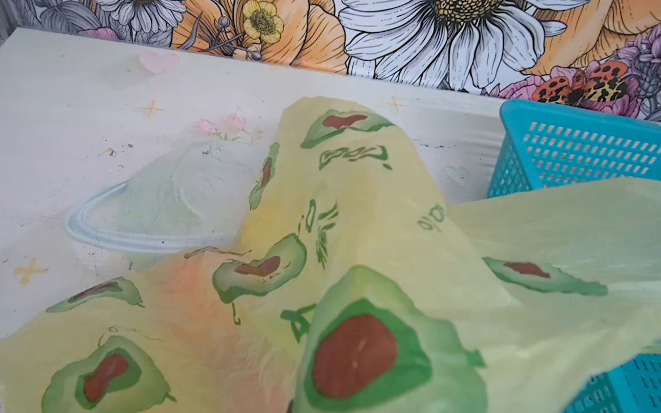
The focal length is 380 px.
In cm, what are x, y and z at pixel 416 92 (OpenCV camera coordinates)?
(12.9, -16.3, 58.9)

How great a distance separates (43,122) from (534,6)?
2.105ft

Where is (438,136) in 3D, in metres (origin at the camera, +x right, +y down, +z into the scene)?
(0.147, -0.091, 0.532)

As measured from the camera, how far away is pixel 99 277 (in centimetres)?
32.1

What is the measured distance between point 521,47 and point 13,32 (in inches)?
28.14

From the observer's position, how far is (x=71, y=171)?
378 mm

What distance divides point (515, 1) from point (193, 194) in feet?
1.62

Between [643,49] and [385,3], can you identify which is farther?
[643,49]

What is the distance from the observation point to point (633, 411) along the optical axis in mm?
249

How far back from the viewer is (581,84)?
0.65 metres

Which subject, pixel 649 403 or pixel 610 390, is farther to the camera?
pixel 649 403

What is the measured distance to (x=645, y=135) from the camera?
0.45 m

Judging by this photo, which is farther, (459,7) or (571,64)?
(571,64)

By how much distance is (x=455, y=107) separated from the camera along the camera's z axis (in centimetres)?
58.8

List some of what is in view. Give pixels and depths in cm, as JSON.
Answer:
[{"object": "teal perforated basket", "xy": [605, 122], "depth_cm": 43.9}]

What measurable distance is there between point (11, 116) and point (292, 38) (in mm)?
362

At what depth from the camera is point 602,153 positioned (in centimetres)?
46.2

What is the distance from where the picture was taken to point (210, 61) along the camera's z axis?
53.0 cm
